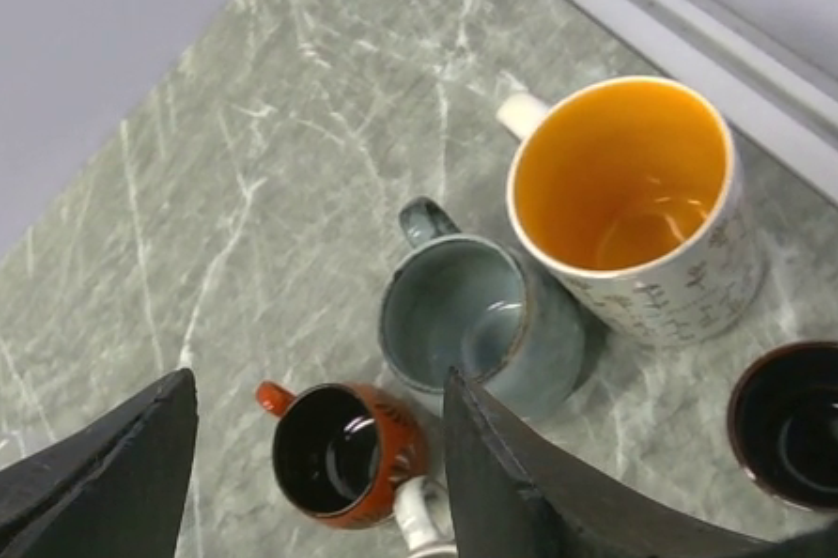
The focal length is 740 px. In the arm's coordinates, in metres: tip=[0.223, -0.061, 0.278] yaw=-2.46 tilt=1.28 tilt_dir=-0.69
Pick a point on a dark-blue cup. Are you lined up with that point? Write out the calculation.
Dark-blue cup: at (825, 414)
Spot straight below the gripper: (651, 490)
Offset right in the image ~ 0.080 m
Offset up in the image ~ 0.025 m
Image right, in the arm's axes = (cos(yaw), sin(yaw)) = (cos(-2.46), sin(-2.46)) = (-0.777, -0.630)
Image up, in the arm's axes = (-sin(yaw), cos(yaw)) = (0.630, -0.777)
Move = offset right * image right + offset up * image up = 0.080 * (-0.777, -0.630) + 0.025 * (0.630, -0.777) = (-0.046, -0.070) m
Target = tip + move = (0.223, -0.061) + (-0.046, -0.070) = (0.177, -0.131) m
Length of the move = sqrt((-0.046)**2 + (-0.070)**2) = 0.084 m
Lined up (within 0.02 m)? 0.084 >= 0.02, so no
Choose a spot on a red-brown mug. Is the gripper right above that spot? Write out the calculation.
Red-brown mug: at (350, 442)
Spot straight below the gripper: (651, 490)
Offset right in the image ~ -0.165 m
Offset up in the image ~ 0.035 m
Image right, in the arm's axes = (cos(yaw), sin(yaw)) = (cos(-2.46), sin(-2.46)) = (-0.777, -0.630)
Image up, in the arm's axes = (-sin(yaw), cos(yaw)) = (0.630, -0.777)
Move = offset right * image right + offset up * image up = -0.165 * (-0.777, -0.630) + 0.035 * (0.630, -0.777) = (0.150, 0.077) m
Target = tip + move = (0.223, -0.061) + (0.150, 0.077) = (0.373, 0.016) m
Length of the move = sqrt(0.150**2 + 0.077**2) = 0.169 m
Lined up (within 0.02 m)? 0.169 >= 0.02, so no
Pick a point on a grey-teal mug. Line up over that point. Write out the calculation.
Grey-teal mug: at (470, 309)
Spot straight below the gripper: (651, 490)
Offset right in the image ~ -0.081 m
Offset up in the image ~ 0.104 m
Image right, in the arm's axes = (cos(yaw), sin(yaw)) = (cos(-2.46), sin(-2.46)) = (-0.777, -0.630)
Image up, in the arm's axes = (-sin(yaw), cos(yaw)) = (0.630, -0.777)
Move = offset right * image right + offset up * image up = -0.081 * (-0.777, -0.630) + 0.104 * (0.630, -0.777) = (0.128, -0.030) m
Target = tip + move = (0.223, -0.061) + (0.128, -0.030) = (0.351, -0.091) m
Length of the move = sqrt(0.128**2 + (-0.030)**2) = 0.131 m
Lined up before moving (within 0.02 m)? 0.131 >= 0.02, so no
